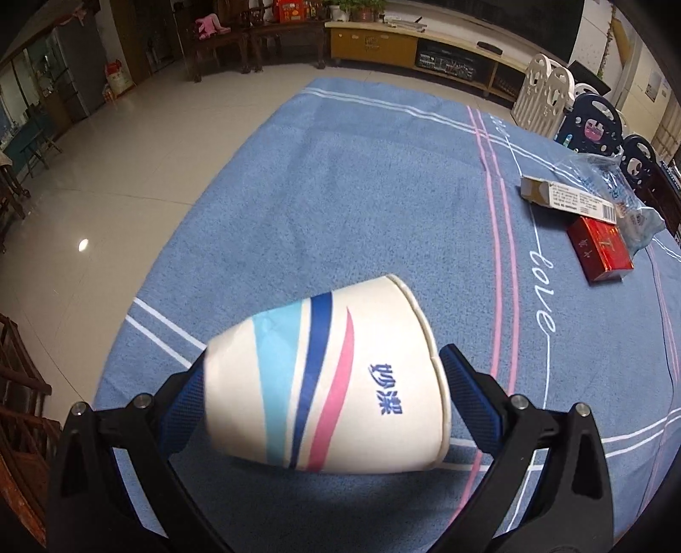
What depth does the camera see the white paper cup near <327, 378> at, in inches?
3.2 in
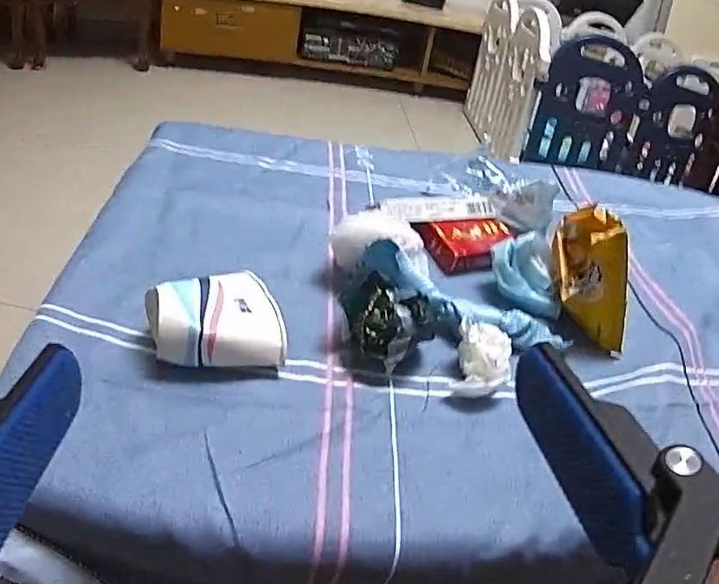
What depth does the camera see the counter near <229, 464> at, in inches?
11.8 in
